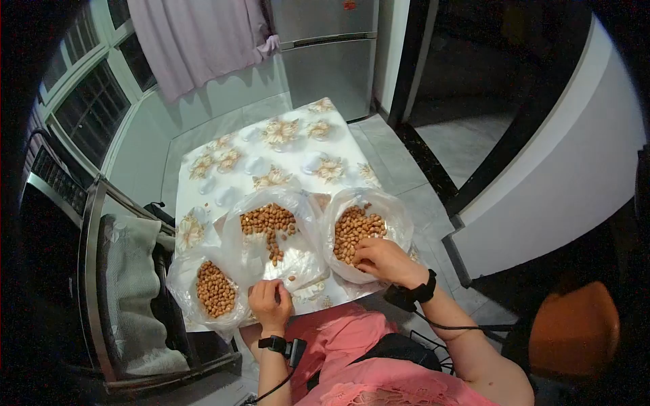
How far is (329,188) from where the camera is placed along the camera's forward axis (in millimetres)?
523

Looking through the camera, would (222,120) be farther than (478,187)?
Yes

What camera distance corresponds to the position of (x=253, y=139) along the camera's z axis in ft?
2.03

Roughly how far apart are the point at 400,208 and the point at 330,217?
15.4cm

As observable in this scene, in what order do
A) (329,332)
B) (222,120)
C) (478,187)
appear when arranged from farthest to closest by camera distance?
(222,120) > (478,187) > (329,332)

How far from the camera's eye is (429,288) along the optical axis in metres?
0.31

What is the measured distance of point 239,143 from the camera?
0.61m

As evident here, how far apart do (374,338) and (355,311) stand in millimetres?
94

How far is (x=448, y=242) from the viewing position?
933 millimetres

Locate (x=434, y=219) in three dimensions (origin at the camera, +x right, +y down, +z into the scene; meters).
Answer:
(0.527, 0.113, 1.032)

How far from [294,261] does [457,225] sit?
89.5 cm

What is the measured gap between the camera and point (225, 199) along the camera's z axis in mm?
514

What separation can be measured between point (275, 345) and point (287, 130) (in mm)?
596

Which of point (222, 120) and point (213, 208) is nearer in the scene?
point (213, 208)

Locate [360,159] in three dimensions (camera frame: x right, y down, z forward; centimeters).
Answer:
(6.6, -11.0, 56.8)

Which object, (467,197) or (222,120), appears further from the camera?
(222,120)

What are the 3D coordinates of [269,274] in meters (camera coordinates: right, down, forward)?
(-0.149, 0.168, 0.422)

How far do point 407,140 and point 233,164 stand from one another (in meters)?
1.13

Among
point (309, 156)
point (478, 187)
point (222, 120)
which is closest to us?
point (309, 156)

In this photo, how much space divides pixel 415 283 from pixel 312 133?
50.8 cm

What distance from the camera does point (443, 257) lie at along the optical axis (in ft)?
3.05

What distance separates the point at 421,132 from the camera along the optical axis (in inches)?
53.28

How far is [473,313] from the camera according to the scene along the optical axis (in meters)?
0.74
